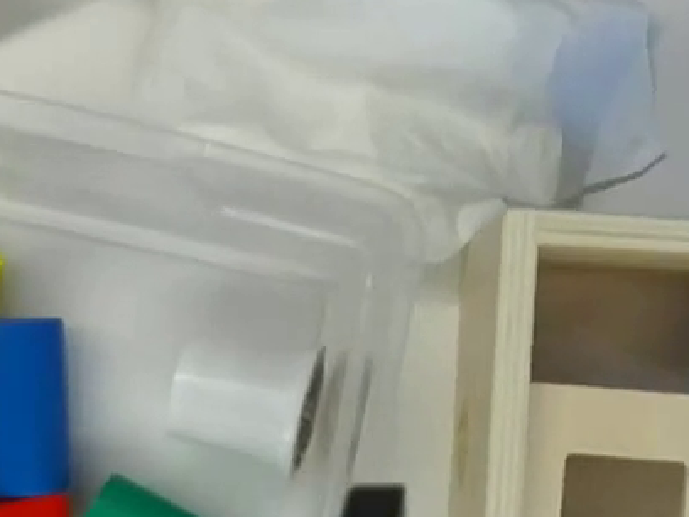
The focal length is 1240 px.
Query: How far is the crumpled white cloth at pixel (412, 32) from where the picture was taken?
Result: 42.6 cm.
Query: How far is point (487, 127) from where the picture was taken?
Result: 43.9 cm.
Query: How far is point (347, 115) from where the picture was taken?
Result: 43.2 cm.
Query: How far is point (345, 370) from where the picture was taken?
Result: 46.0 cm.
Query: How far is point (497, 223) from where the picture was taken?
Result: 34.0 cm.
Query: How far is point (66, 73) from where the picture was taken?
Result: 47.1 cm.
